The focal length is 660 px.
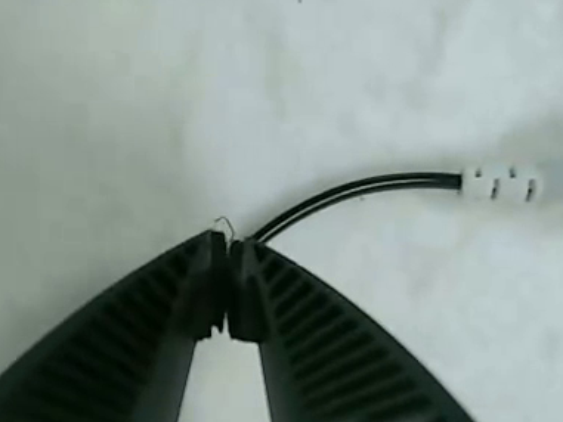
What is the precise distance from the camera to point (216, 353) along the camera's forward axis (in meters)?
0.152

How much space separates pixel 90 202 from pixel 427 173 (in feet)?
0.256

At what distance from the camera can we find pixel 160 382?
0.101 meters

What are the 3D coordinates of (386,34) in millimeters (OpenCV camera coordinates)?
(25, -43, 160)

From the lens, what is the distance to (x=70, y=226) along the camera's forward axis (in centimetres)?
15.0

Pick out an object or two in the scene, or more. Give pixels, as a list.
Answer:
- thin black cord [355, 191]

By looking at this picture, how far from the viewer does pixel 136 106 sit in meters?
0.153

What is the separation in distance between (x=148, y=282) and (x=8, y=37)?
2.95 inches

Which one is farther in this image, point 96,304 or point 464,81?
point 464,81

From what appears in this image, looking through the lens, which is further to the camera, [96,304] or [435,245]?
[435,245]

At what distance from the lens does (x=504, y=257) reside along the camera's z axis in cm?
15.9

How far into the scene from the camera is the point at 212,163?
15.4cm

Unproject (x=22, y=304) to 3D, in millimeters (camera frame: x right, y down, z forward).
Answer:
(-57, 21, 148)

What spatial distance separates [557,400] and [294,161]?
82 mm

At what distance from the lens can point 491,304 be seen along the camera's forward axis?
0.158 metres

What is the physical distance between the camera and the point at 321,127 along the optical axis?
0.157 metres

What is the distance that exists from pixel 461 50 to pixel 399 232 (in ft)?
0.154
